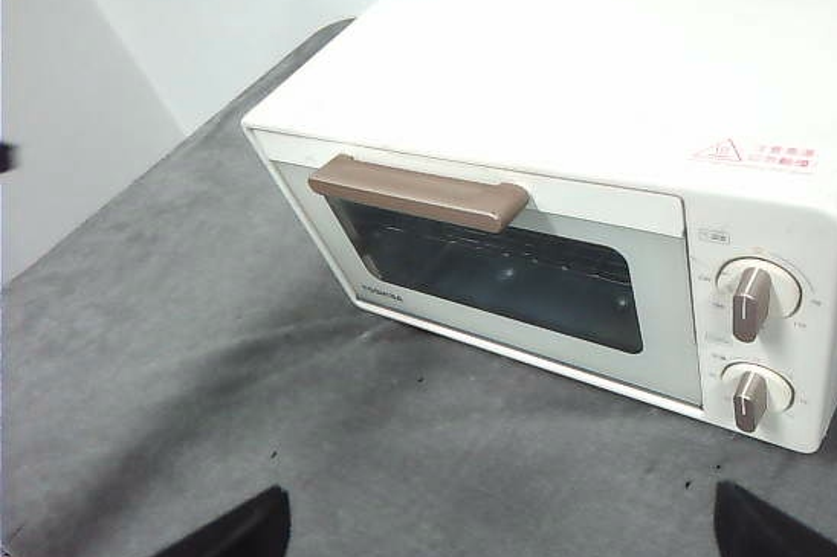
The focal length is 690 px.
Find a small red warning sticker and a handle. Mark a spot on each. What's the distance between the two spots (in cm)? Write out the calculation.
Small red warning sticker: at (769, 156), depth ~ 28.2 cm
Handle: at (486, 206), depth ~ 33.3 cm
Gap across the image ~ 11.7 cm
Depth gap = 33.3 - 28.2 = 5.1 cm
Total distance = sqrt(gap across the image**2 + depth gap**2) = sqrt(11.7**2 + 5.1**2) = 12.8 cm
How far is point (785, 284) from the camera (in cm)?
29.4
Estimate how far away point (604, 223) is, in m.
0.328
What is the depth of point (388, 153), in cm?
37.6
